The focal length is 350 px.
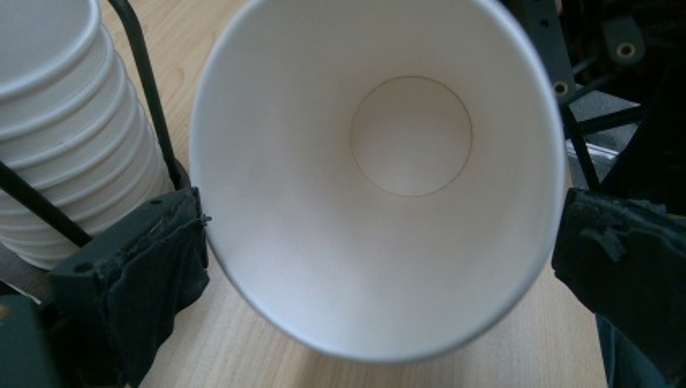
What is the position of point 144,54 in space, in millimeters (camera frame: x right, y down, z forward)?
(-91, -64, 160)

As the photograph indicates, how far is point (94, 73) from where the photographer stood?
130 millimetres

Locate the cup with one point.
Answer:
[381, 162]

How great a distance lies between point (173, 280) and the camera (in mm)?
72

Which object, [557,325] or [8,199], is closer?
[8,199]

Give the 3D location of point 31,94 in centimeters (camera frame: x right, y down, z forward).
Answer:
(-10.1, -3.2, 11.3)

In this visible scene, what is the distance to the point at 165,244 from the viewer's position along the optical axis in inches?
2.74

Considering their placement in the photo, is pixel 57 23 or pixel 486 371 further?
pixel 486 371

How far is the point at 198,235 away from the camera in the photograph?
7.8 cm

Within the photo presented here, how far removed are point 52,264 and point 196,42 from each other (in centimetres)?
23.9

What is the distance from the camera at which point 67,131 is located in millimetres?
128

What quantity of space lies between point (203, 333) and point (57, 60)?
14.1cm

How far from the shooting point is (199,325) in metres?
0.190

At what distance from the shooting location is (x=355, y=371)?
7.40 inches

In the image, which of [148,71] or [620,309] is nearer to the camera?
[620,309]

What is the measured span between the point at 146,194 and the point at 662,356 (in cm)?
20.2

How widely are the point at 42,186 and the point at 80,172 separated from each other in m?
0.013

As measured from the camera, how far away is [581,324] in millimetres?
221
